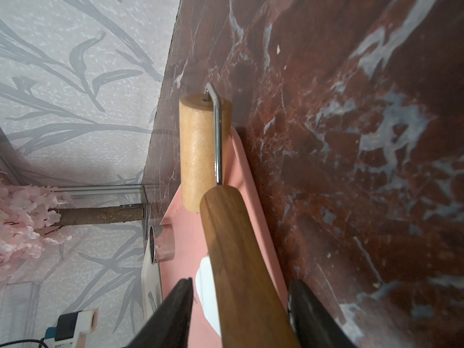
In the camera frame, which vertical direction should the end effector take to avoid the tan wooden roller near x=196, y=109: down or up? down
In the displayed image, does the tan wooden roller near x=196, y=109 lie down or up relative to the pink tray near x=190, y=244? up
How does the tan wooden roller near x=196, y=109 compare with the pink tray near x=190, y=244 in distance from the camera? Answer farther or closer. closer
Is the claw hovering to the right of the tan wooden roller near x=196, y=109? yes
As seen from the wrist camera, should the pink tray near x=190, y=244 be pushed left or right so that it lines up with the gripper? right
